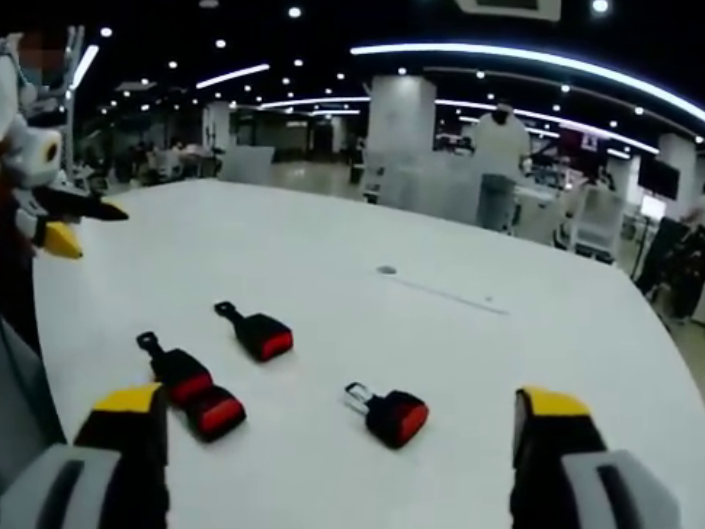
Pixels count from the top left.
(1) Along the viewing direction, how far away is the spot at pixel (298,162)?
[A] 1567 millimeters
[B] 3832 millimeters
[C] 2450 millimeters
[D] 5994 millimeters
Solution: [D]
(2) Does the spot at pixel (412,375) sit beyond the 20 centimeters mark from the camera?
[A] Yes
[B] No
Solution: [A]
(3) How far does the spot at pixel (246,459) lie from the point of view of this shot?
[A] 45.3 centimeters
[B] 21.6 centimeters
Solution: [B]
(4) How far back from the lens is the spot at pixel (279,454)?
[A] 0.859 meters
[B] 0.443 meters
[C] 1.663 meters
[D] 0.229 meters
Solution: [D]
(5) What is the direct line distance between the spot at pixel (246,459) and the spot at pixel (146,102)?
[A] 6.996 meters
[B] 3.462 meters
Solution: [A]
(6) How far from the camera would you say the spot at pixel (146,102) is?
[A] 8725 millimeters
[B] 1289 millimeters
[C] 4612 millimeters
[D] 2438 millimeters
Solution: [C]
